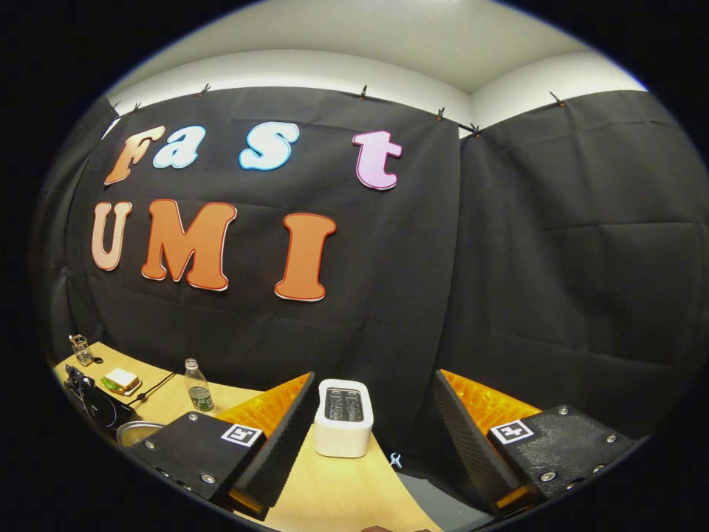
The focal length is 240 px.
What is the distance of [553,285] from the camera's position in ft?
1.507

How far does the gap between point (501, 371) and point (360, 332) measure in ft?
1.557

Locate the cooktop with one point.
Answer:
(96, 405)

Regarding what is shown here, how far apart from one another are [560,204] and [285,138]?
2.928ft

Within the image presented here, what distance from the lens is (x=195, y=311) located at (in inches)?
25.40

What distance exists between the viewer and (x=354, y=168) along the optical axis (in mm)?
727

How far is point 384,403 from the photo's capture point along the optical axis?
0.753 meters

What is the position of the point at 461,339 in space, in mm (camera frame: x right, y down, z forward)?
(373, 295, 737)

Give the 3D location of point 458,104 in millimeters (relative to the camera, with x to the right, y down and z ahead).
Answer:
(1036, -1950, 1756)

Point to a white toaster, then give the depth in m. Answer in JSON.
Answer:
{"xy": [343, 417], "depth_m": 0.357}

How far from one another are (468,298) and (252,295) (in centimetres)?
72.1

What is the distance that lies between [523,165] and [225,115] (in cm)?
112.3

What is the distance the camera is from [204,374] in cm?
65.9

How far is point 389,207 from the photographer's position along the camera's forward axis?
74.7 centimetres

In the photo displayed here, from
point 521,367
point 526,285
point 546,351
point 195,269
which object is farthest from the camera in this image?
point 195,269

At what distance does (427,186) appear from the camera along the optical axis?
803 mm

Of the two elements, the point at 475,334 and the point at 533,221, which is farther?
the point at 475,334

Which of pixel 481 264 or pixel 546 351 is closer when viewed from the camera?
pixel 546 351

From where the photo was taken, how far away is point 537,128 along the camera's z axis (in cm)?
50.9
